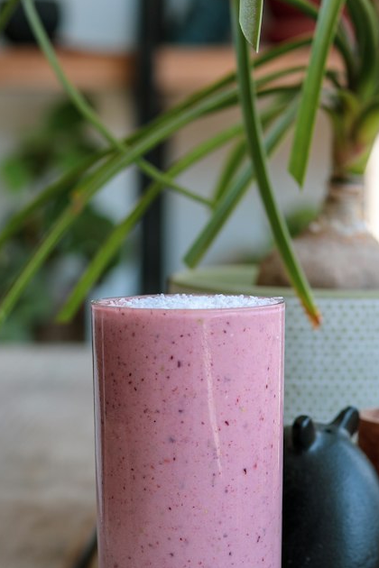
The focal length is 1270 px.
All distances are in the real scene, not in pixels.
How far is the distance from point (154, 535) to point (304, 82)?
0.67 feet

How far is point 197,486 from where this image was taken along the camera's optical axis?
1.51ft

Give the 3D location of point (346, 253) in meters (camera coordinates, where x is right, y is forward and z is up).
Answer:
(0.08, 0.68, 0.02)

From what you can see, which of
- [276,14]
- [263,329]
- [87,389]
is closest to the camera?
[263,329]

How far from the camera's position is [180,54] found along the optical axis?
7.90 ft

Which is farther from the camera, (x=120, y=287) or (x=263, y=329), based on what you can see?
(x=120, y=287)

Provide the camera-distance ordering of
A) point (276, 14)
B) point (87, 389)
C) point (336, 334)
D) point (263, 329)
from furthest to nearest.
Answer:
point (276, 14) > point (87, 389) > point (336, 334) > point (263, 329)

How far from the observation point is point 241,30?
42cm

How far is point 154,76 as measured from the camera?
243 cm

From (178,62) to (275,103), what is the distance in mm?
1664

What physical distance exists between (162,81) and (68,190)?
1.72 m

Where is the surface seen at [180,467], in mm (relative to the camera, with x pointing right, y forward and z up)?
(-3, 459, -65)

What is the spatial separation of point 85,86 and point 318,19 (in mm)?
2056

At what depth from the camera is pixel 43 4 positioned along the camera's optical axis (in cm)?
243

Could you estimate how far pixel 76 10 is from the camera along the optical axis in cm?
280

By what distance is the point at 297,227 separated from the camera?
2041 millimetres

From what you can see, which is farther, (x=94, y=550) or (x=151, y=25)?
(x=151, y=25)

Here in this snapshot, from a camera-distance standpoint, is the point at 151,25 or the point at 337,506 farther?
the point at 151,25

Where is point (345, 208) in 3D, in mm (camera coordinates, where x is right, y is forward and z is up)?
(86, 700, 42)

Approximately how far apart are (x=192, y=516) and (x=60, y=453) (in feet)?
1.69

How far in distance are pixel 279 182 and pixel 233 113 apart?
0.32 m

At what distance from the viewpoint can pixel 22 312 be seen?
2489 mm

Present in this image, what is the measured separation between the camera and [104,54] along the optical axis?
2.45 metres
